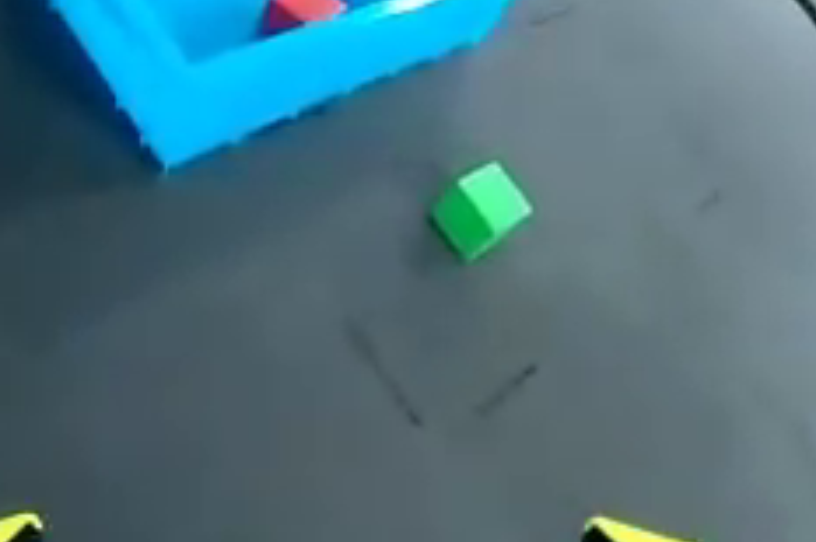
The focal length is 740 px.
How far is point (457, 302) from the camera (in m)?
0.331
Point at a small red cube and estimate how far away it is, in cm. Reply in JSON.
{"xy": [302, 1], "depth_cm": 34.5}
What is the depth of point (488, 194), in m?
0.328
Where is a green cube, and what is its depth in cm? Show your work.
Location: (481, 208)
Endpoints: (445, 238), (513, 184)
Apparent size = √((513 - 445)² + (238 - 184)²) = 87 px
Real size ≈ 4.1 cm
Depth = focal length · real size / apparent size = 740 · 4.1 / 87 = 34.9 cm
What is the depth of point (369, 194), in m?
0.344
